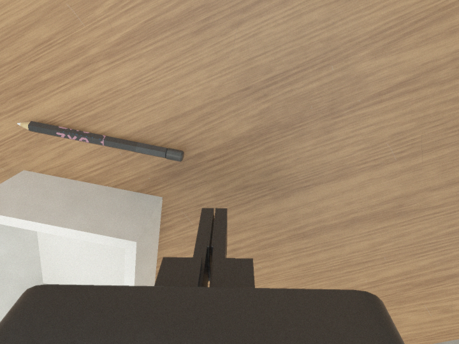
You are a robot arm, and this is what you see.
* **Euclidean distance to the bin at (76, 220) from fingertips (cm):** 10.1
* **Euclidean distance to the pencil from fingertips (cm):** 11.2
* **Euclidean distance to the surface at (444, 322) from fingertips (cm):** 25.4
